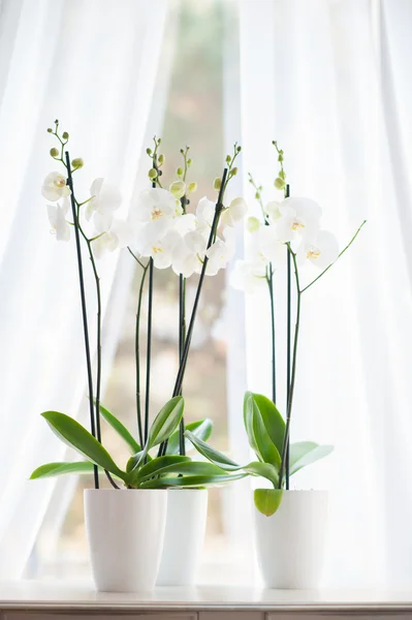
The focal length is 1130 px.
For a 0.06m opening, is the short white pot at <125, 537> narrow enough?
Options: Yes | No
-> No
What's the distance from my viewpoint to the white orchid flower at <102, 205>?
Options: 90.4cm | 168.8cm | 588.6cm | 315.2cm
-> 168.8cm
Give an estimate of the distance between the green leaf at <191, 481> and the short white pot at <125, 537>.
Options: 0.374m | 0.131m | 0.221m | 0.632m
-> 0.131m
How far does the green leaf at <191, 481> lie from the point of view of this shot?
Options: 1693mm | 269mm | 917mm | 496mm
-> 1693mm
